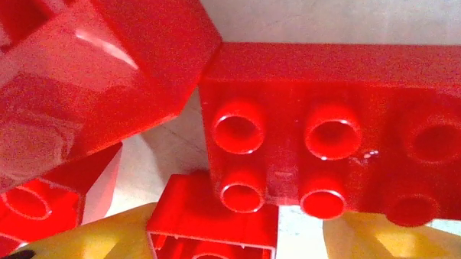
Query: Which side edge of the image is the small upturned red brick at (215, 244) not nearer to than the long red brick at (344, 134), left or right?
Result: right
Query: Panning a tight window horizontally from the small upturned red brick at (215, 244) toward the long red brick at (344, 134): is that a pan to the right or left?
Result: right
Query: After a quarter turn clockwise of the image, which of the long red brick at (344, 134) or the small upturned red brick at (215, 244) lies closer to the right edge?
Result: the long red brick
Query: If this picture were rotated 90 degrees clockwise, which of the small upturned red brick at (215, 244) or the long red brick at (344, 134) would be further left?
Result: the small upturned red brick
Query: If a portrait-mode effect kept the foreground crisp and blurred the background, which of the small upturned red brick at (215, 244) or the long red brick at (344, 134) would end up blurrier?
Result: the small upturned red brick
